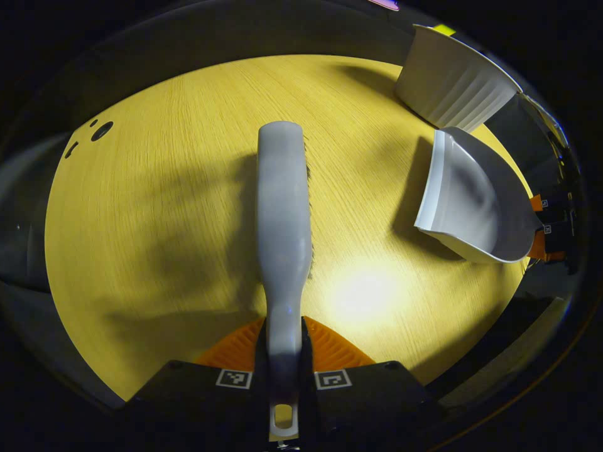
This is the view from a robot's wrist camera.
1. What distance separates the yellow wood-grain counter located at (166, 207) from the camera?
That's 0.150 m.
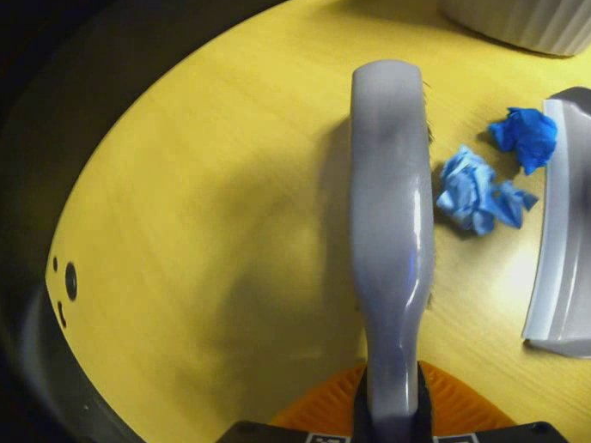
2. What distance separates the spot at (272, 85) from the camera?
That's 0.205 m.
